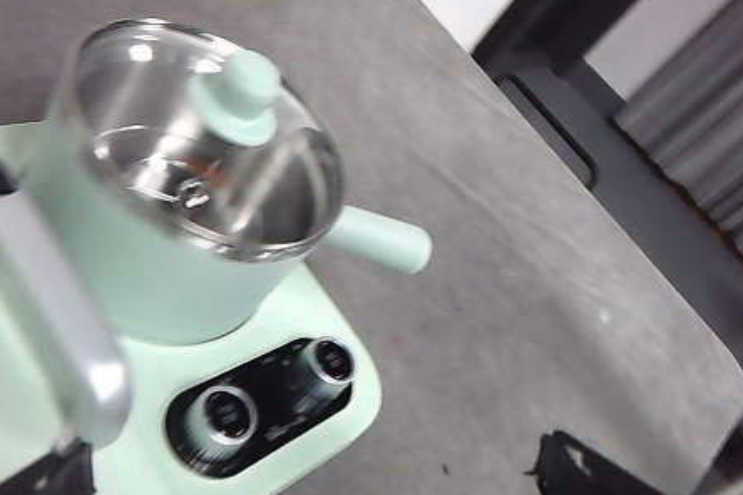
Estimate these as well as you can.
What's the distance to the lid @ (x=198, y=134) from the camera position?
Looks like 38.1cm.
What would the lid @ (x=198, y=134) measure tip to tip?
15.5cm.
